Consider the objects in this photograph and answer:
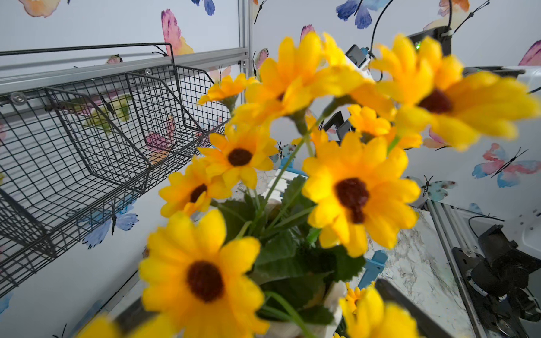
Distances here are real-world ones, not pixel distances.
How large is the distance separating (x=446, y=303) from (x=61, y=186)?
0.776 metres

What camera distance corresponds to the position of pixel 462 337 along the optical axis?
1.329 feet

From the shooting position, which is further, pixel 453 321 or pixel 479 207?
pixel 479 207

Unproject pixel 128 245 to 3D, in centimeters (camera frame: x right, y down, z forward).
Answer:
(-32.4, 16.3, 45.6)

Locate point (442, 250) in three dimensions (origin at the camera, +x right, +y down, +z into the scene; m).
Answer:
(0.485, 0.216, 0.574)

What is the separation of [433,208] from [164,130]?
87.6 cm

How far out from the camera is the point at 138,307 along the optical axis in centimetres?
6.2

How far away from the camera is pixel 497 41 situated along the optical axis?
0.501 m

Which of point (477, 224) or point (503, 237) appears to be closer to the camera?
point (503, 237)

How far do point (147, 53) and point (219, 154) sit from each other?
41.9cm

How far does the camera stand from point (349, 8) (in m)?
0.582

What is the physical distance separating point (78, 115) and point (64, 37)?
0.100 meters

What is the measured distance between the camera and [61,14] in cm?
27.7

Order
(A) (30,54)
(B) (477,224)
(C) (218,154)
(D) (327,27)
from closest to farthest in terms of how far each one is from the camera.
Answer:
(C) (218,154) < (A) (30,54) < (D) (327,27) < (B) (477,224)

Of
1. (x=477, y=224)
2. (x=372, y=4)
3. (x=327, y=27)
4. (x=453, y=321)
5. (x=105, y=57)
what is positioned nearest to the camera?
(x=105, y=57)

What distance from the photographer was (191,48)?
1.658 ft

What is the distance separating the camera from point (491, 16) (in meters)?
0.486

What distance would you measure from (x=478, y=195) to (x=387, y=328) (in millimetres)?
902

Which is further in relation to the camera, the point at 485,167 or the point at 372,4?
the point at 485,167

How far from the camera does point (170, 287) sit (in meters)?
0.062

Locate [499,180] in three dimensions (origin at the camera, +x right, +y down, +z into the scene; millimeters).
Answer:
(716, 34, 641)

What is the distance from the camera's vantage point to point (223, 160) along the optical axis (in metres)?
0.100

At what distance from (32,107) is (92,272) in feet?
0.990
